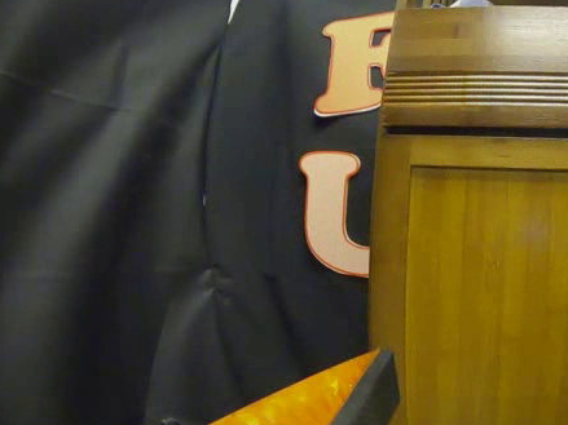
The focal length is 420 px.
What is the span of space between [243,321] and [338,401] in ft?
3.213

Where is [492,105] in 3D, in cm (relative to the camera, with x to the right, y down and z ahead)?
(19.9, -12.1, 35.3)

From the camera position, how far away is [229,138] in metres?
1.073

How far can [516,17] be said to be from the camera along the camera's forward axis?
1.120 ft

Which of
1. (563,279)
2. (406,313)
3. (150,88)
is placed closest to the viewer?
(563,279)

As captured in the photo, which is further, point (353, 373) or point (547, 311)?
point (547, 311)

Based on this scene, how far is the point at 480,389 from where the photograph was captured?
371 mm

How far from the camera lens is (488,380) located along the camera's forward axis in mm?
365

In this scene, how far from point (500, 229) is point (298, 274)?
0.719m

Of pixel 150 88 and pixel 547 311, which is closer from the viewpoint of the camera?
pixel 547 311

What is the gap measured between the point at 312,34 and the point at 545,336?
3.222ft

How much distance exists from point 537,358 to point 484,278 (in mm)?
113

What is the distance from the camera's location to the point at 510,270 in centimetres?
35.0

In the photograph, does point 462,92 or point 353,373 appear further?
point 462,92

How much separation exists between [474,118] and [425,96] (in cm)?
5.9

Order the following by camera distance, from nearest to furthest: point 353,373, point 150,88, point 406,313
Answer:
point 353,373, point 406,313, point 150,88

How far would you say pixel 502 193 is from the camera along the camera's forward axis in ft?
1.148

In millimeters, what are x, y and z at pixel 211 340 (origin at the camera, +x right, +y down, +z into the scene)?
(-218, 362, 1030)

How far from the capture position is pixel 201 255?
105.3 cm

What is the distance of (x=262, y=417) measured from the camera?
0.390 feet

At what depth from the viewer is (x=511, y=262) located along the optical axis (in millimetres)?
349

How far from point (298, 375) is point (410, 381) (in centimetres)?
72.5

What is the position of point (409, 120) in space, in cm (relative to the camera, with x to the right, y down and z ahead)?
(12.5, -10.6, 39.8)
